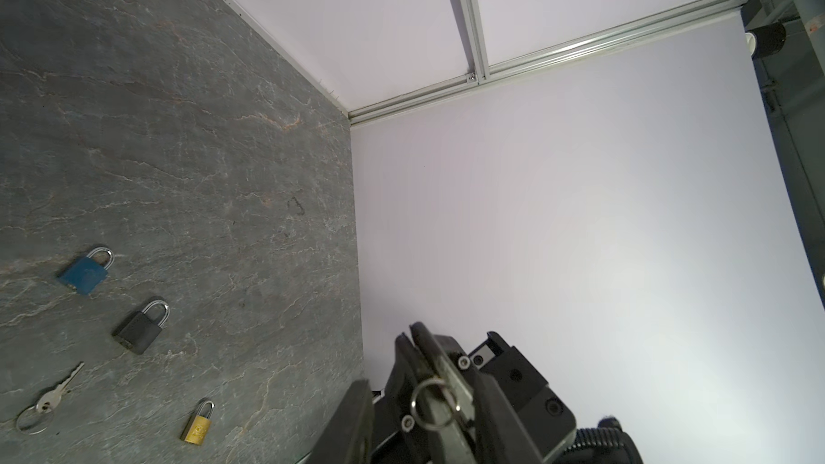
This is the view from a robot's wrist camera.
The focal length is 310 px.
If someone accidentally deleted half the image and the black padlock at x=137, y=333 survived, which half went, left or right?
Right.

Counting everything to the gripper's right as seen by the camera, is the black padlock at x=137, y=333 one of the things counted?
No.

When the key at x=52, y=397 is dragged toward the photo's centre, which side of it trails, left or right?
Left.

